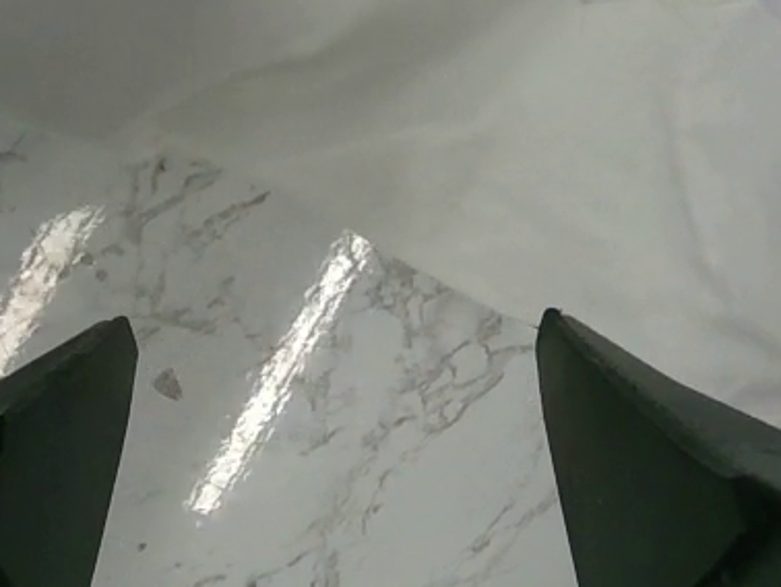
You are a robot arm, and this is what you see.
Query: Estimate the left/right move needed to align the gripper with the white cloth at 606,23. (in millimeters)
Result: 85 millimeters to the right
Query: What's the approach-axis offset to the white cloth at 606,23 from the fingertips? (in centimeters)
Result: Roughly 13.2 centimeters
